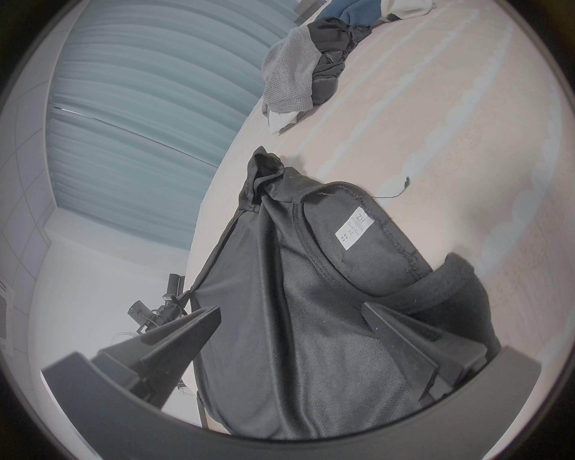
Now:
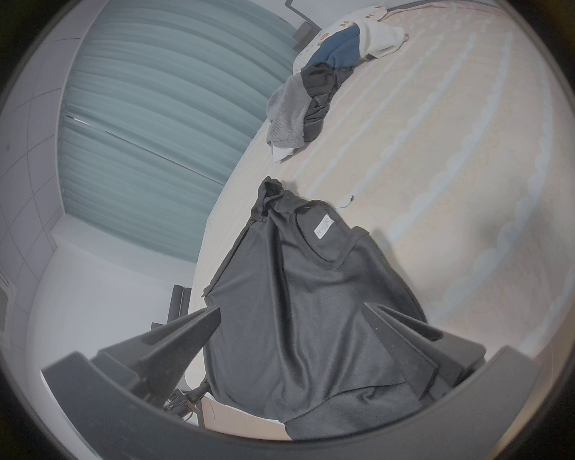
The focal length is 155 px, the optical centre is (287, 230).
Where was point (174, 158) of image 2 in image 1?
[165, 141]
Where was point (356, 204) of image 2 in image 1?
[417, 195]
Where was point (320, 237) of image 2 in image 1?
[347, 247]
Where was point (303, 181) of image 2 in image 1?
[313, 155]
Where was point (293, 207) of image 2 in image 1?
[300, 193]
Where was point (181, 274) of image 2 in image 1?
[178, 262]
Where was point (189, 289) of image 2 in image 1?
[183, 279]
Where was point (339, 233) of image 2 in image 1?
[386, 245]
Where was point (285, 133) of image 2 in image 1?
[286, 91]
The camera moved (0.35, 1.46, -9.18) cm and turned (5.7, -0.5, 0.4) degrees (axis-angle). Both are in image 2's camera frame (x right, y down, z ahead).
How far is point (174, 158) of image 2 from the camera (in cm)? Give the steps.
Same point in image 1: (165, 141)
Lens distortion: too large to triangulate
Depth by eye ≈ 129.4 cm
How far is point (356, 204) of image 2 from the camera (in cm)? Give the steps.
Same point in image 1: (417, 195)
Lens distortion: too large to triangulate
Depth by eye ≈ 17.5 cm
